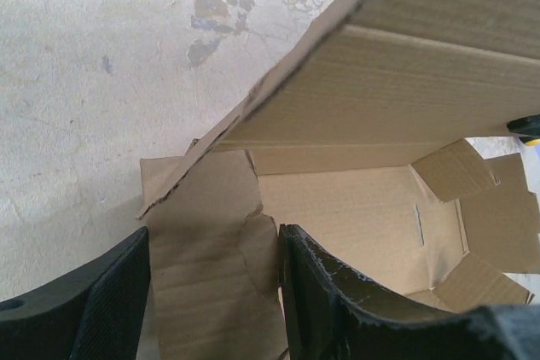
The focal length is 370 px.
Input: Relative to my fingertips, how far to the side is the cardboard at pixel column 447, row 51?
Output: With respect to the gripper tips, the lateral displacement of the cardboard at pixel column 447, row 51 is 5.7 cm right.
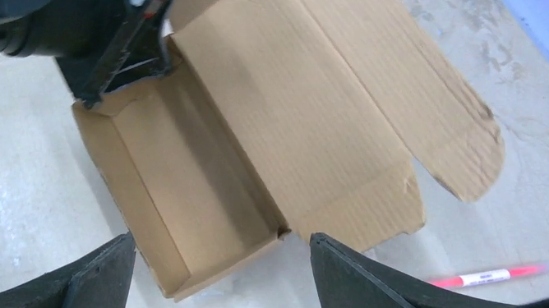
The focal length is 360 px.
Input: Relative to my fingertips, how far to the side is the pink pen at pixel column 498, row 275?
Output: With respect to the gripper tips, the lateral displacement of the pink pen at pixel column 498, row 275 is 25.3 cm right.
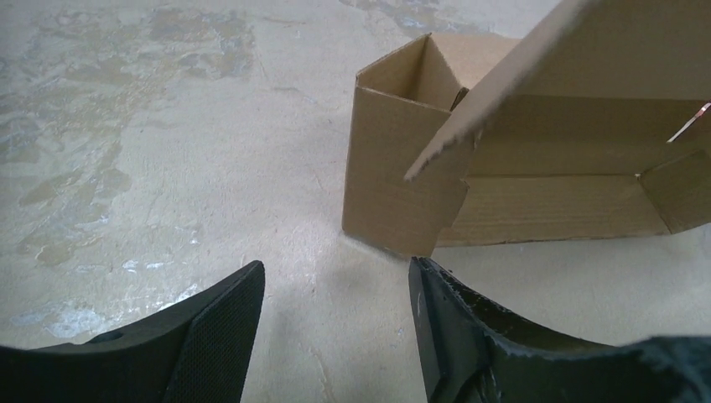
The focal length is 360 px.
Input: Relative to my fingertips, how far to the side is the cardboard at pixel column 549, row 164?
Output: With respect to the gripper tips, the lateral displacement of the cardboard at pixel column 549, row 164 is 11.9 cm right.
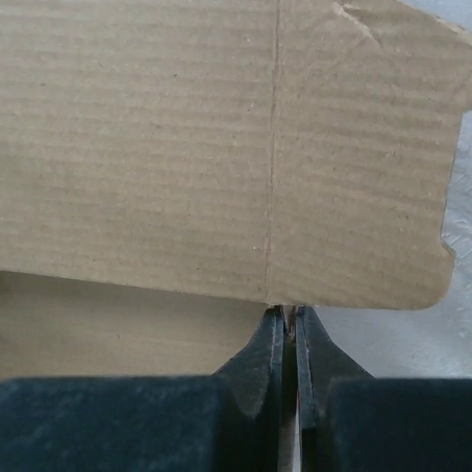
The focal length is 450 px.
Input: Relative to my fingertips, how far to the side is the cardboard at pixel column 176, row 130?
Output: With respect to the gripper tips, the lateral displacement of the cardboard at pixel column 176, row 130 is 2.7 cm left.
